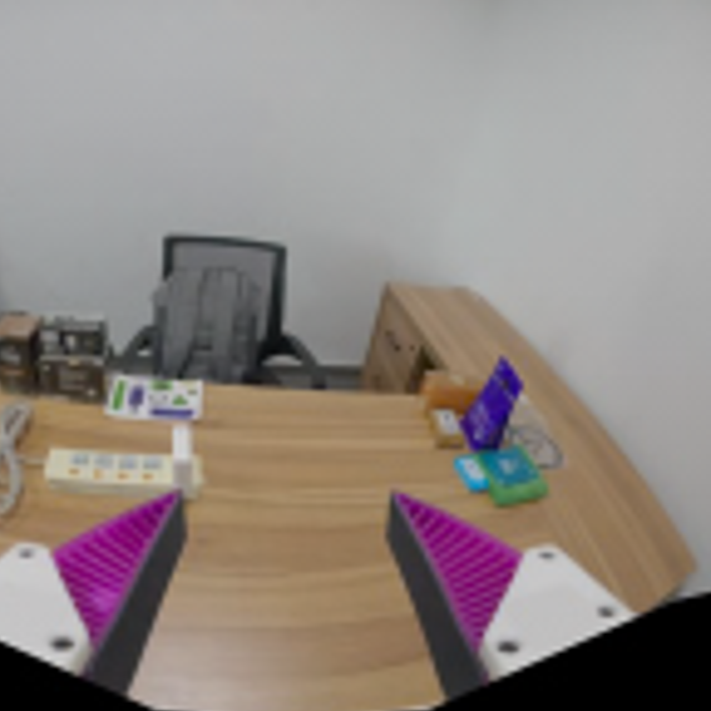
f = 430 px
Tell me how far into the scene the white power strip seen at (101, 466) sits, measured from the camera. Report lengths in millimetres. It's roughly 586 millimetres from the lens.
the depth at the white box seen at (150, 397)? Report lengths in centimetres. Approximately 81.3 centimetres.
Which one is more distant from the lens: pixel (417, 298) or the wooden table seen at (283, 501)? Pixel (417, 298) is the farther one.
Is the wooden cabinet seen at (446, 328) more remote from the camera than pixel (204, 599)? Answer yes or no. Yes.
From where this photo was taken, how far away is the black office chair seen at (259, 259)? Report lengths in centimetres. About 136.7 centimetres from the camera.
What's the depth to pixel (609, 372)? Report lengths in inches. The camera is 46.2 inches from pixel (609, 372).
